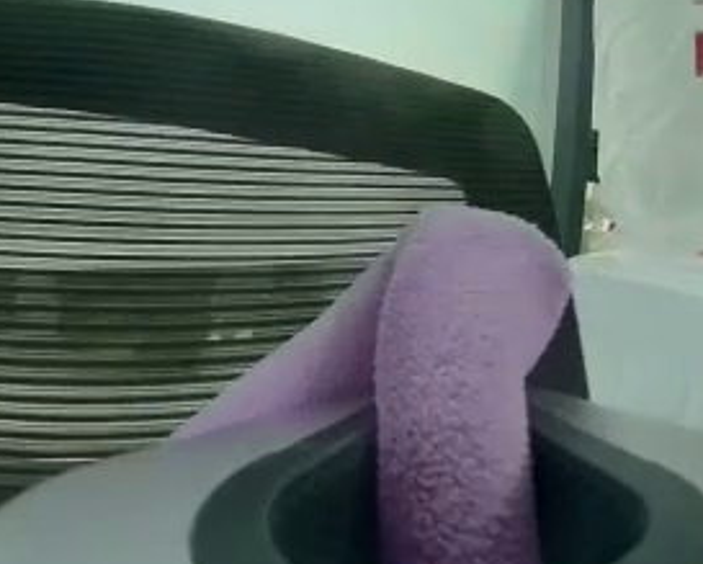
<question>What is the distance between the camera and point (418, 1)?</question>
<answer>Approx. 63.7 centimeters</answer>
<question>camera to point (619, 387) distance pls</question>
<answer>Approx. 41.6 centimeters</answer>
<question>Along the viewing direction, how far away is the cloth at (454, 431)?</question>
<answer>Approx. 7.7 centimeters</answer>
<question>How far from the camera would you say point (475, 431) is?</question>
<answer>Approx. 7.7 centimeters</answer>
<question>how far away is point (665, 119) from the camera in this shot</question>
<answer>Approx. 32.5 centimeters</answer>
<question>Give the depth of point (611, 351) relative to the camera.</question>
<answer>Approx. 41.8 centimeters</answer>
<question>Is the distance from the camera to point (673, 150) smaller than the distance from the camera to point (410, 37)? (yes/no)</question>
<answer>Yes</answer>
